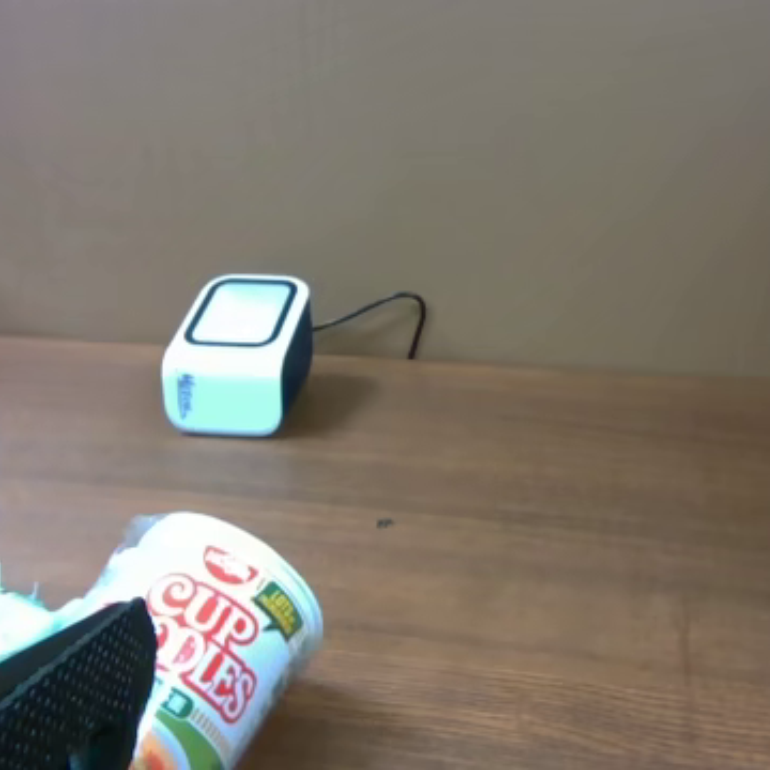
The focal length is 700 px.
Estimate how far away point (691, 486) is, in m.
0.465
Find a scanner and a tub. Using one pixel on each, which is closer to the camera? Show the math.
Scanner: at (240, 353), depth ~ 49.8 cm
Tub: at (206, 629), depth ~ 24.1 cm
Compare the depths: 24.1 < 49.8
Closer to the camera: tub
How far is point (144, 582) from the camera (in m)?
0.248
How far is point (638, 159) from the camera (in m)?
0.549
